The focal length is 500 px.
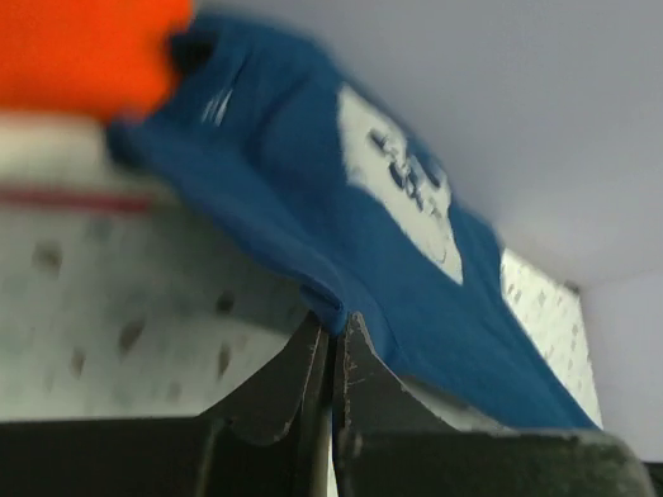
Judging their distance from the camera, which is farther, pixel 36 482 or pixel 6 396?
pixel 6 396

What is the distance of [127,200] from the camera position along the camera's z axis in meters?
0.364

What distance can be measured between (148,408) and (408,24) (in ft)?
1.388

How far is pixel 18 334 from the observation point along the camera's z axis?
0.297 m

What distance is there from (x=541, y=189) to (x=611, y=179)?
0.322ft

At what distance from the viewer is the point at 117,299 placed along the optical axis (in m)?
0.340

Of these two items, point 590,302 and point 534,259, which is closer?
point 534,259

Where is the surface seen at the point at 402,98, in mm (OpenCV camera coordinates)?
(86, -181, 586)

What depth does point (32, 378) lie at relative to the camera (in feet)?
0.969

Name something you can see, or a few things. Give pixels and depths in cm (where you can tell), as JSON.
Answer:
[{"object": "navy blue cotton t-shirt", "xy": [330, 233]}, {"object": "orange cotton t-shirt", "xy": [64, 18], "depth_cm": 29.1}]

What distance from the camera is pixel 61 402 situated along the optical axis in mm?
301

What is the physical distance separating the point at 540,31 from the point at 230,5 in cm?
31.7

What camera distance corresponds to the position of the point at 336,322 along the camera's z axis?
12.9 centimetres

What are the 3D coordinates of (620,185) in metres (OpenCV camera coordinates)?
(0.432, -0.094, 0.707)

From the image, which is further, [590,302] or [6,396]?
[590,302]

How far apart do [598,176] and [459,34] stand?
34.1 centimetres

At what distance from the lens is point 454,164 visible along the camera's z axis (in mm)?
692

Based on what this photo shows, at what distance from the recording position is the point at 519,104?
1.904 ft
